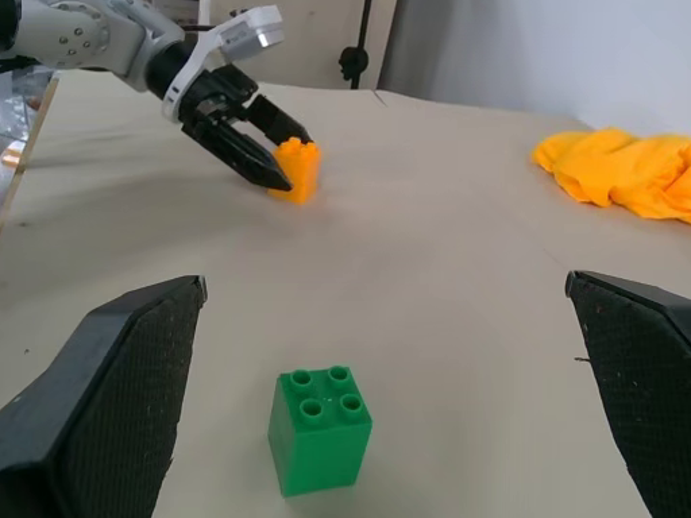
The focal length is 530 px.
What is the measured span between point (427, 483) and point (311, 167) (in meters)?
0.27

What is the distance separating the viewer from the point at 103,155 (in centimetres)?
43.0

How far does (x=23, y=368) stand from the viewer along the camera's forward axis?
0.792 ft

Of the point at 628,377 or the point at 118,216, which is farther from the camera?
the point at 118,216

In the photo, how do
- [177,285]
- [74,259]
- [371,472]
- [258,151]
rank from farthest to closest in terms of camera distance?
1. [258,151]
2. [74,259]
3. [371,472]
4. [177,285]

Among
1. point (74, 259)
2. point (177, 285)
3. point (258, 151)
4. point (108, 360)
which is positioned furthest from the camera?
point (258, 151)

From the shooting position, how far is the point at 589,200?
0.56 meters

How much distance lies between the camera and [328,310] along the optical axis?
1.036 feet

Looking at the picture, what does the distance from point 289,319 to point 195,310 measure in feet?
0.68

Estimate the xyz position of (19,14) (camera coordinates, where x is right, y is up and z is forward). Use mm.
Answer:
(-201, 152, 331)

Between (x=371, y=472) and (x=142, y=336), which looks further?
(x=371, y=472)

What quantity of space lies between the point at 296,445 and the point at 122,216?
0.23m

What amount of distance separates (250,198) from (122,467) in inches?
14.00

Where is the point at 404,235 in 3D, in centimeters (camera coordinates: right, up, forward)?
(4.6, 1.9, 41.3)

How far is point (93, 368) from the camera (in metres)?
0.07

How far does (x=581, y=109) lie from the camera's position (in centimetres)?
89.7

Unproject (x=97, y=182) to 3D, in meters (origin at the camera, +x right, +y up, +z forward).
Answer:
(-0.180, 0.056, 0.393)

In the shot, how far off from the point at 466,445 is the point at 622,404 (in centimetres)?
17.7

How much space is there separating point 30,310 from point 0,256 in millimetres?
55

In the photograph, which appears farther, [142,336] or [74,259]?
[74,259]

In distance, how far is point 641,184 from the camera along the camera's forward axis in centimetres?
55.3

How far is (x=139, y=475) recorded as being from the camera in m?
0.07

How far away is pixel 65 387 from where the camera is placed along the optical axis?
63 millimetres
